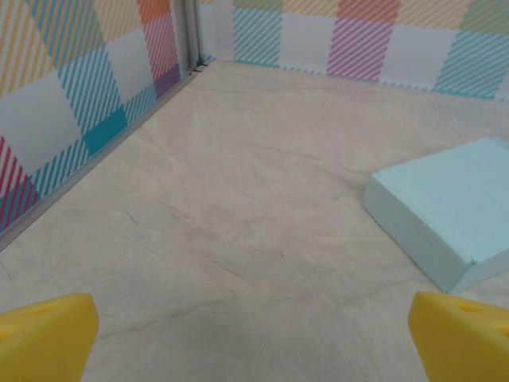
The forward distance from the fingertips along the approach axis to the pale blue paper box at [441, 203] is 14.8 centimetres.
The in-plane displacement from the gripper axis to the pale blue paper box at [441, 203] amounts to 15.0 centimetres right and 4.3 centimetres down.
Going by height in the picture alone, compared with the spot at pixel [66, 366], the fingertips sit higher.
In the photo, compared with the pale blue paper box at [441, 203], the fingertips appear lower.
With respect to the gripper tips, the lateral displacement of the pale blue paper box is 15.0 centimetres right.
